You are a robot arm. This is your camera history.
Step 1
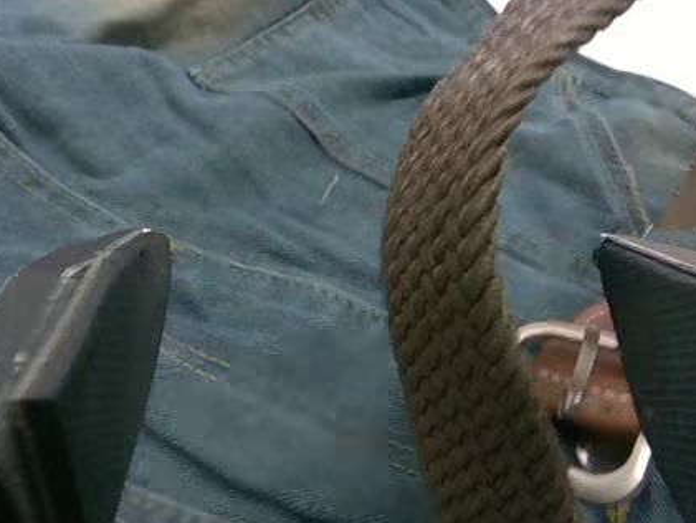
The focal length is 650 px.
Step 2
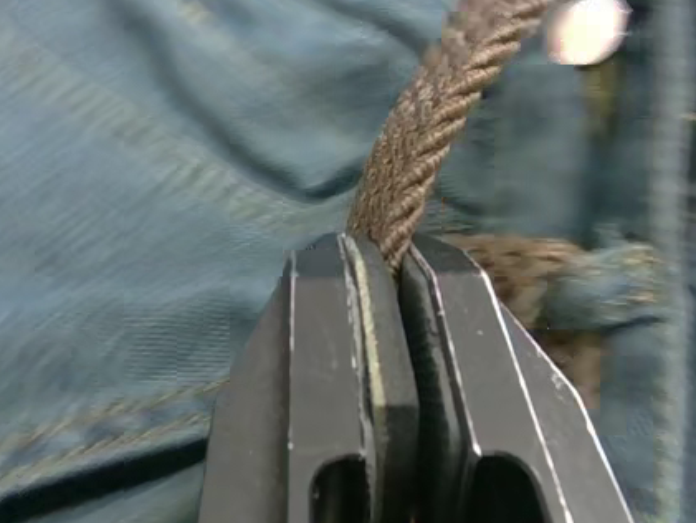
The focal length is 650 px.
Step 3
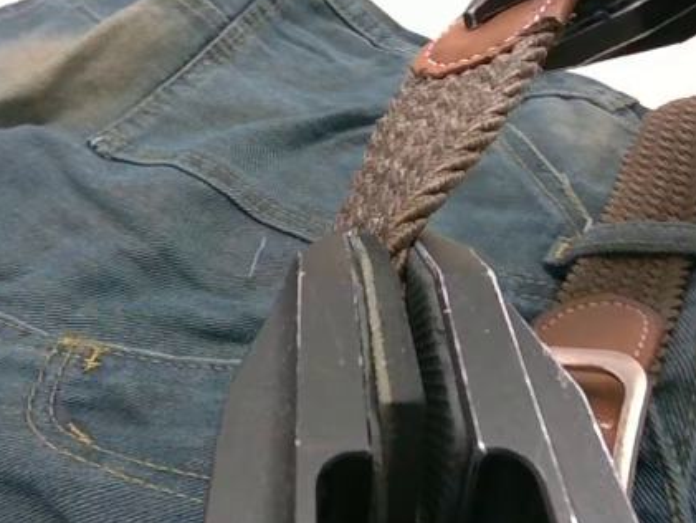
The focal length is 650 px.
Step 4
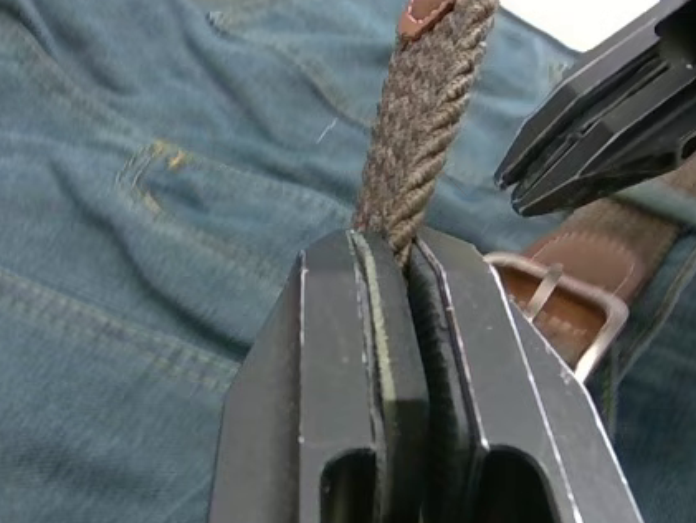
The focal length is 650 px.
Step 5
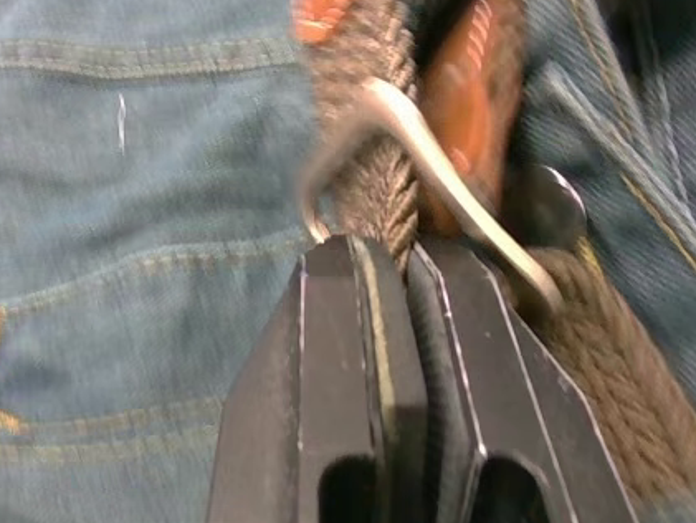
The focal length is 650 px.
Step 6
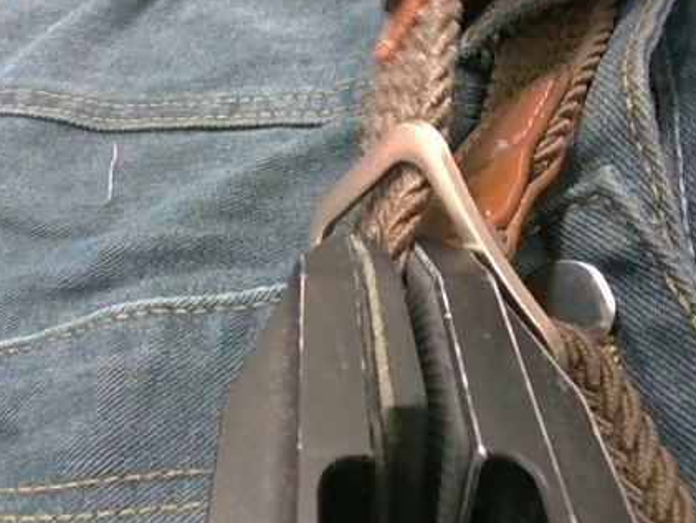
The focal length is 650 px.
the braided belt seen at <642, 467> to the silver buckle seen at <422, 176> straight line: 0.046 m
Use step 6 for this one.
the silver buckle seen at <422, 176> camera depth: 0.091 m
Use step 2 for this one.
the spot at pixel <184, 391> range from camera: 0.135 m
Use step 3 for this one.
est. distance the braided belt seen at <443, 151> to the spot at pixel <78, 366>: 0.155 m
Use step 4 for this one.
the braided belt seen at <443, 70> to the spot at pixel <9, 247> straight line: 0.172 m
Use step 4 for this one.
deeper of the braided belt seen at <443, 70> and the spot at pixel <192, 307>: the spot at pixel <192, 307>
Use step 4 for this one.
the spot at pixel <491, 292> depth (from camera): 0.071 m
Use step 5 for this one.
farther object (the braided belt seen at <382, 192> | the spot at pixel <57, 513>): the spot at pixel <57, 513>
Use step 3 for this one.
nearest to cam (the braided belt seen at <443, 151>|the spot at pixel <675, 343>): the braided belt seen at <443, 151>
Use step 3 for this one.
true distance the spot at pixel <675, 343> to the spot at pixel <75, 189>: 0.222 m
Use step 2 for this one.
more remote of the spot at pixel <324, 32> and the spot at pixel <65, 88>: the spot at pixel <324, 32>
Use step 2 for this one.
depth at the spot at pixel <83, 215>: 0.155 m
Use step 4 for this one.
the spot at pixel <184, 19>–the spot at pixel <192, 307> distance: 0.176 m
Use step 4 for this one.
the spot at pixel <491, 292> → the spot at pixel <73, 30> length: 0.277 m
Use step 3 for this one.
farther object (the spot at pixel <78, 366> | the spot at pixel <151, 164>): the spot at pixel <151, 164>
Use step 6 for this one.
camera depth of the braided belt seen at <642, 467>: 0.080 m
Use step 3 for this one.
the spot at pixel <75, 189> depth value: 0.257 m
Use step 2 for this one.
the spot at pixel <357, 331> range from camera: 0.067 m
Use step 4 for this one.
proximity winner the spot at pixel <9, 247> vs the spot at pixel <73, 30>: the spot at pixel <9, 247>
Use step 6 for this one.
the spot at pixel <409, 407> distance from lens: 0.061 m
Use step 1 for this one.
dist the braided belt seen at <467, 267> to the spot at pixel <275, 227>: 0.159 m
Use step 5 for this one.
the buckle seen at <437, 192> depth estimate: 0.090 m
